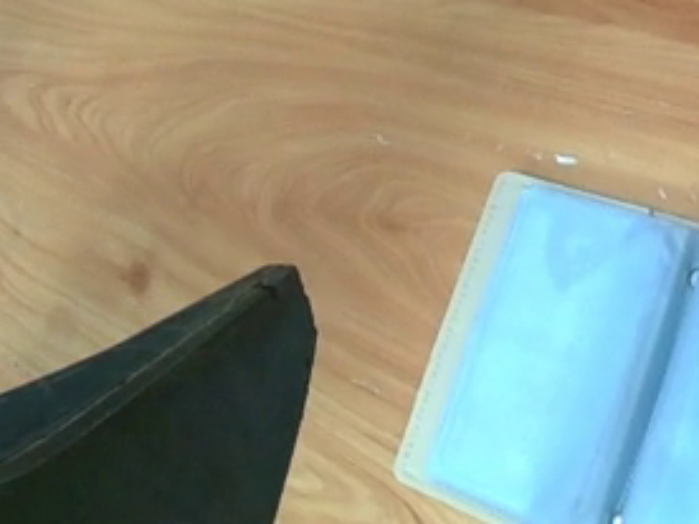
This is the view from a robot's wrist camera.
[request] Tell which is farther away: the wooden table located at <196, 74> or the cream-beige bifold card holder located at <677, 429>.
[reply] When the wooden table located at <196, 74> and the cream-beige bifold card holder located at <677, 429> are compared by camera distance, the farther is the wooden table.
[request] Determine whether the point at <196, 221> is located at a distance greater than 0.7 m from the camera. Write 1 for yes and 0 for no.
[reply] 0
